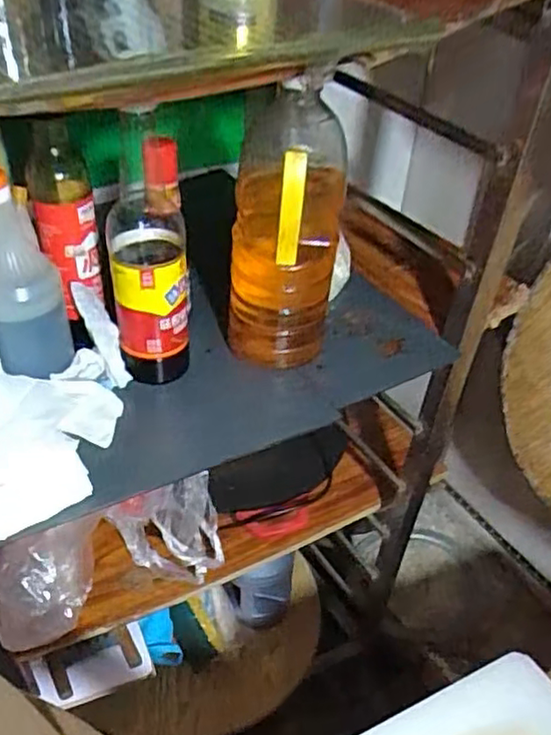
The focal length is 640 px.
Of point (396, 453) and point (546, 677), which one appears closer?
point (546, 677)

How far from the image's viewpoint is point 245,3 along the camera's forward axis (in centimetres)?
60.5

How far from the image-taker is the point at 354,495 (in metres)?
1.038

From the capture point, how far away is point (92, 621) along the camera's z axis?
2.774 ft

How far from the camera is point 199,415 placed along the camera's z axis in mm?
706

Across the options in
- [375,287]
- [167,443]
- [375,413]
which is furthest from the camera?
[375,413]

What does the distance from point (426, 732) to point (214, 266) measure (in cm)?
88.3

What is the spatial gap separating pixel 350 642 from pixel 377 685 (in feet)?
0.316

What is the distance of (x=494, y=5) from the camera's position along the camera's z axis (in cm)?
57.1

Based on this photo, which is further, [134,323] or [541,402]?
[541,402]

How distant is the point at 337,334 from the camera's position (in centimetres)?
83.1

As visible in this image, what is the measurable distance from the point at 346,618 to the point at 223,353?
665mm

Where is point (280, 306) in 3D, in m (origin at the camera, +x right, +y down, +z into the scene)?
(0.001, -0.052, 0.724)

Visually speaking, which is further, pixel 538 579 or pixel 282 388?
pixel 538 579

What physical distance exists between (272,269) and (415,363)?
0.201m

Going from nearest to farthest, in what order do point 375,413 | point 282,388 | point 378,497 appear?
point 282,388, point 378,497, point 375,413

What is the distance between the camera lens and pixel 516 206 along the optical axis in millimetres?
710

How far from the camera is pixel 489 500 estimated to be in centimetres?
132.0

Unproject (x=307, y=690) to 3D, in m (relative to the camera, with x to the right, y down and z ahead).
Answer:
(0.067, 0.629, 1.152)

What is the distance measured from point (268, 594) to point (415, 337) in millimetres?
562

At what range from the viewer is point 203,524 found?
885 millimetres

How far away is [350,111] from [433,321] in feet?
0.960

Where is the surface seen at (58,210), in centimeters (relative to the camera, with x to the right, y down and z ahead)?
(-22.1, -14.5, 69.6)
